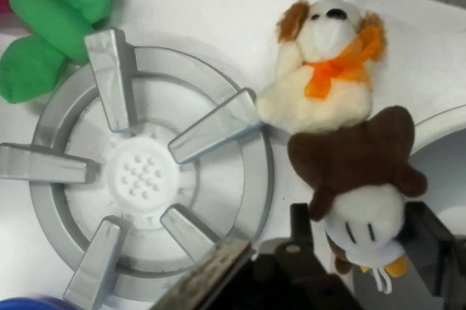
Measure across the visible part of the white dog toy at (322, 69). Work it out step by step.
True size ≈ 4.3 cm
Opposite edges: (278, 58), (372, 82)
Apparent size = √((372 - 278)² + (82 - 58)²) = 97 px
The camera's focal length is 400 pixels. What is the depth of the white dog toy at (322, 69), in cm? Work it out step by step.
Depth = focal length × true size / apparent size = 400 × 4.3 / 97 = 17.7 cm
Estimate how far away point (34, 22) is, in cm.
20.4
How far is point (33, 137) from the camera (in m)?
0.218
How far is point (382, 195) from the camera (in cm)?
15.0
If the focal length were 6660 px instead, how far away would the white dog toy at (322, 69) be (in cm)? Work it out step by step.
Depth = focal length × true size / apparent size = 6660 × 4.3 / 97 = 295.2 cm
